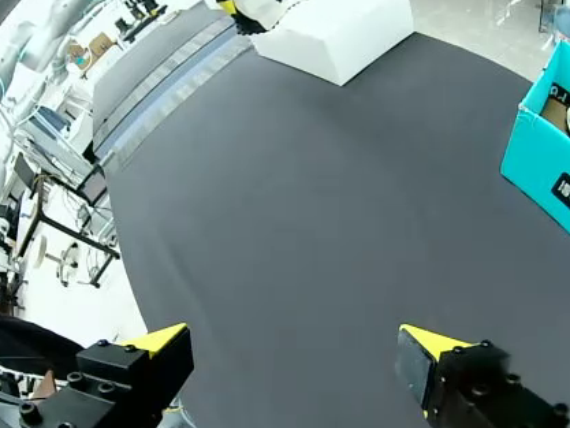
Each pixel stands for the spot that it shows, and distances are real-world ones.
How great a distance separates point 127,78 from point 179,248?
143.6 centimetres

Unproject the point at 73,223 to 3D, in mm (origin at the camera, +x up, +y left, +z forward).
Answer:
(-77, 2307, 2504)

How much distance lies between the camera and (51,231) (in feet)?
9.30

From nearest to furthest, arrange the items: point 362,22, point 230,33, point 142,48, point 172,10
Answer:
point 362,22 → point 230,33 → point 142,48 → point 172,10

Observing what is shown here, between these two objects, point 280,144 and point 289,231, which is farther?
point 280,144

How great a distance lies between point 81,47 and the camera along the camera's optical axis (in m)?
2.81

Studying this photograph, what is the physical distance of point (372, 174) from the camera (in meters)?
0.48

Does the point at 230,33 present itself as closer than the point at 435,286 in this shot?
No

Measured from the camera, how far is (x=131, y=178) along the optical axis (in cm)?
80.6

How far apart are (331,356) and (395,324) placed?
0.10 m

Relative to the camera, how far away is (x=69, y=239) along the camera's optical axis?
245.1 centimetres

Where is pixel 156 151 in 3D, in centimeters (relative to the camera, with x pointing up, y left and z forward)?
(19.6, 39.5, 80.8)

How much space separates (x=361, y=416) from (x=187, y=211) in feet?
1.74

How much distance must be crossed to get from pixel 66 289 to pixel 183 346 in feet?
9.83

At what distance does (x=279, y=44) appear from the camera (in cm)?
65.6

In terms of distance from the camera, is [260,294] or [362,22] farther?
[362,22]

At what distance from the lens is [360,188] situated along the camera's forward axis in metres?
0.48

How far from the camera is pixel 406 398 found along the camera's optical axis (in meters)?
0.30

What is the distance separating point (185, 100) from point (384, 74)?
65.1 cm

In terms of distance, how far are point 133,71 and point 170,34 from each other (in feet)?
1.15

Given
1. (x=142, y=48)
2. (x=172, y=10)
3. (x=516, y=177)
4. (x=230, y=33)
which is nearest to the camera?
(x=516, y=177)

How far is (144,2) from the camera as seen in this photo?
8.833 feet

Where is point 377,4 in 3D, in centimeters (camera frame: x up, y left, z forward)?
(47.6, -20.3, 49.7)
